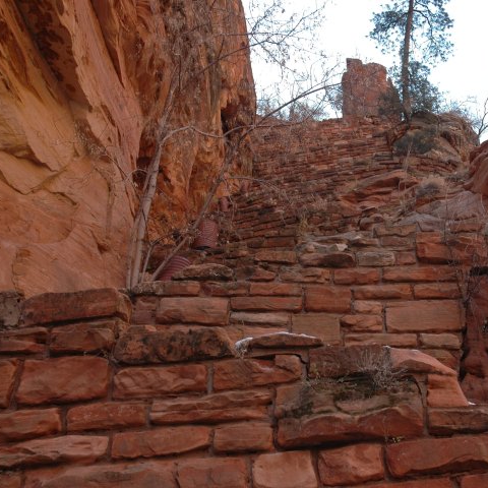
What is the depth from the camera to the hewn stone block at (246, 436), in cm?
445.9
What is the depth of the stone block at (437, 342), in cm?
693.6
